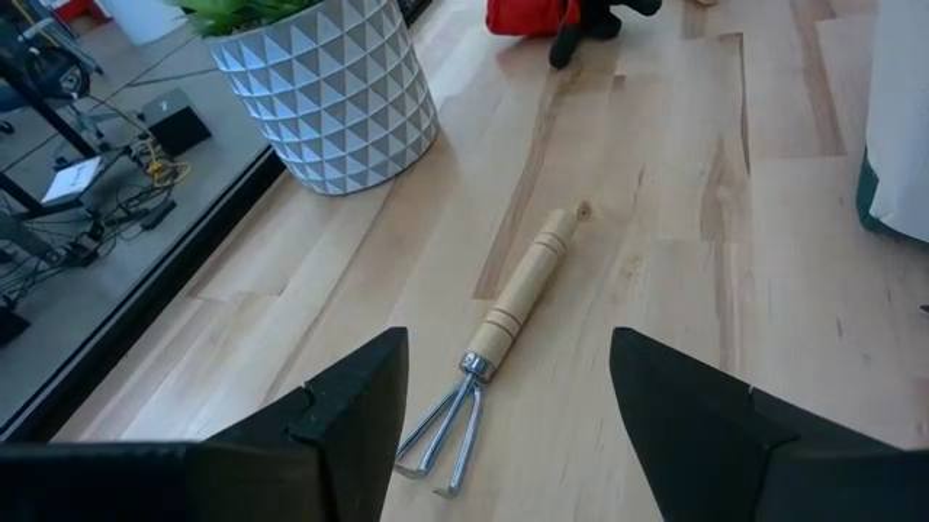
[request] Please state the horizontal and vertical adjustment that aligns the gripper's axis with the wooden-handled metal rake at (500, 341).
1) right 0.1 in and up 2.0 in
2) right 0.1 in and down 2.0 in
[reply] 2)
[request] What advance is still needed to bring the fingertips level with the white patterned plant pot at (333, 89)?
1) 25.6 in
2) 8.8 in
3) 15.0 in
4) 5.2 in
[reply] 2)
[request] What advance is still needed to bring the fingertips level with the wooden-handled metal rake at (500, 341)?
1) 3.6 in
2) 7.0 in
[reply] 1)
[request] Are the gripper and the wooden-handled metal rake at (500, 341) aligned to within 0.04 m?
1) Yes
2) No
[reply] 2)
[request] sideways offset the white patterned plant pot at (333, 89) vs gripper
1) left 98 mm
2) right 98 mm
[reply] 1)
